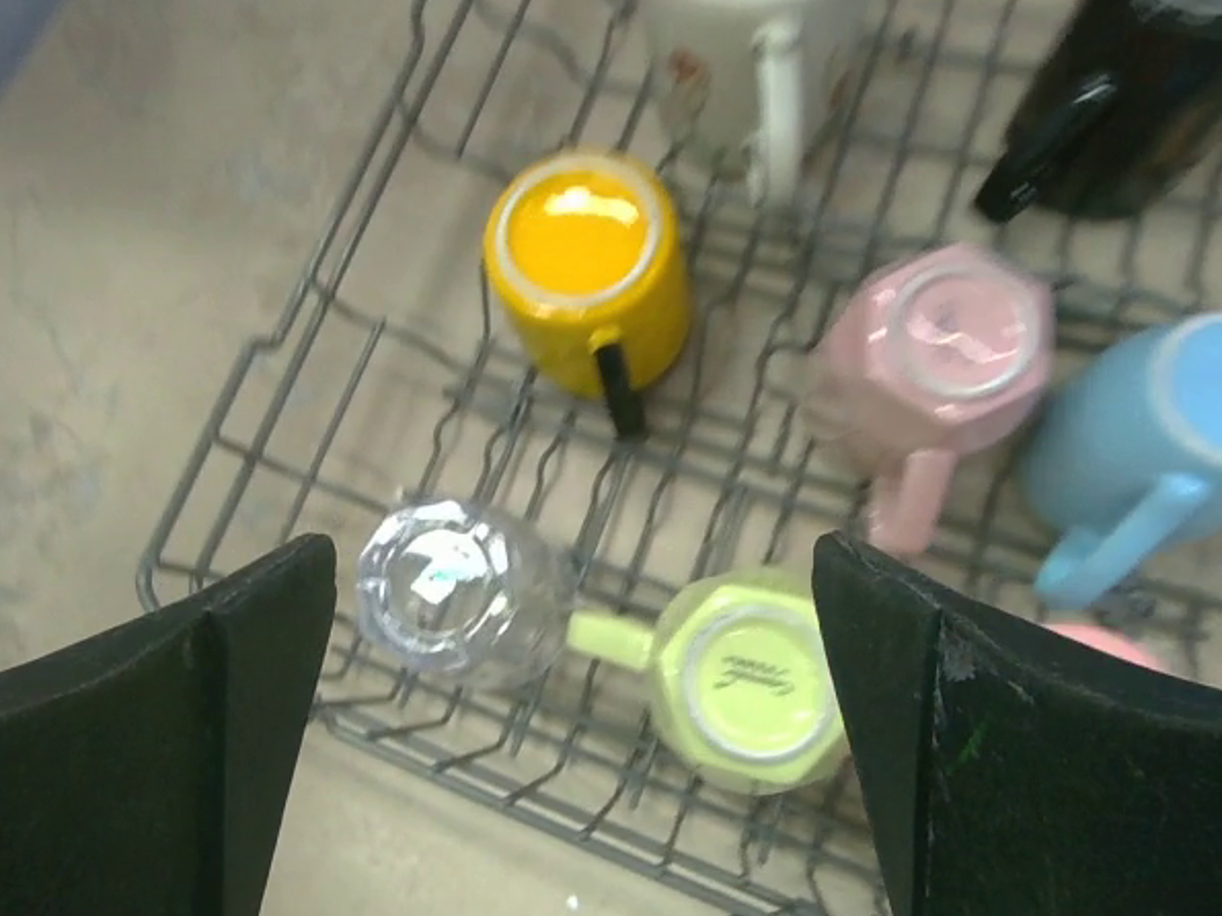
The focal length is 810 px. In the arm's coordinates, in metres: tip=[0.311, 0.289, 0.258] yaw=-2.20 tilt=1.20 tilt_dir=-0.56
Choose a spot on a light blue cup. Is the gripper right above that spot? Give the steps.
Light blue cup: at (1124, 459)
Where the gripper would land: (653, 628)
Gap right in the image ≈ 0.168 m
Gap up in the image ≈ 0.055 m
Image right, in the arm's axes = (cos(yaw), sin(yaw)) = (cos(-2.20), sin(-2.20)) = (-0.589, -0.808)
Image up, in the arm's axes = (-sin(yaw), cos(yaw)) = (0.808, -0.589)
Move = gap right · image right + gap up · image up = 0.168 · (-0.589, -0.808) + 0.055 · (0.808, -0.589) = (-0.055, -0.168) m
New position = tip + move = (0.311, 0.289) + (-0.055, -0.168) = (0.256, 0.121) m
Distance to move = √((-0.055)² + (-0.168)²) = 0.177 m
Lined up (within 0.02 m)? 0.177 ≥ 0.02, so no
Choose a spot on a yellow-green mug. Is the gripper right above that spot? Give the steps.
Yellow-green mug: at (732, 658)
Where the gripper would land: (653, 628)
Gap right in the image ≈ 0.026 m
Gap up in the image ≈ -0.012 m
Image right, in the arm's axes = (cos(yaw), sin(yaw)) = (cos(-2.20), sin(-2.20)) = (-0.589, -0.808)
Image up, in the arm's axes = (-sin(yaw), cos(yaw)) = (0.808, -0.589)
Move = gap right · image right + gap up · image up = 0.026 · (-0.589, -0.808) + (-0.012) · (0.808, -0.589) = (-0.025, -0.014) m
New position = tip + move = (0.311, 0.289) + (-0.025, -0.014) = (0.286, 0.275) m
Distance to move = √((-0.025)² + (-0.014)²) = 0.029 m
Lined up (within 0.02 m)? 0.029 ≥ 0.02, so no
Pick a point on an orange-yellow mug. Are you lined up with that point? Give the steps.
Orange-yellow mug: at (580, 243)
Where the gripper would land: (653, 628)
Gap right in the image ≈ -0.025 m
Gap up in the image ≈ 0.159 m
Image right, in the arm's axes = (cos(yaw), sin(yaw)) = (cos(-2.20), sin(-2.20)) = (-0.589, -0.808)
Image up, in the arm's axes = (-sin(yaw), cos(yaw)) = (0.808, -0.589)
Move = gap right · image right + gap up · image up = -0.025 · (-0.589, -0.808) + 0.159 · (0.808, -0.589) = (0.143, -0.073) m
New position = tip + move = (0.311, 0.289) + (0.143, -0.073) = (0.454, 0.216) m
Distance to move = √(0.143² + (-0.073)²) = 0.161 m
Lined up (within 0.02 m)? 0.161 ≥ 0.02, so no
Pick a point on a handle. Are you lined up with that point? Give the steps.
Handle: at (1023, 167)
Where the gripper would land: (653, 628)
Gap right in the image ≈ 0.162 m
Gap up in the image ≈ 0.194 m
Image right, in the arm's axes = (cos(yaw), sin(yaw)) = (cos(-2.20), sin(-2.20)) = (-0.589, -0.808)
Image up, in the arm's axes = (-sin(yaw), cos(yaw)) = (0.808, -0.589)
Move = gap right · image right + gap up · image up = 0.162 · (-0.589, -0.808) + 0.194 · (0.808, -0.589) = (0.061, -0.245) m
New position = tip + move = (0.311, 0.289) + (0.061, -0.245) = (0.372, 0.044) m
Distance to move = √(0.061² + (-0.245)²) = 0.252 m
Lined up (within 0.02 m)? 0.252 ≥ 0.02, so no
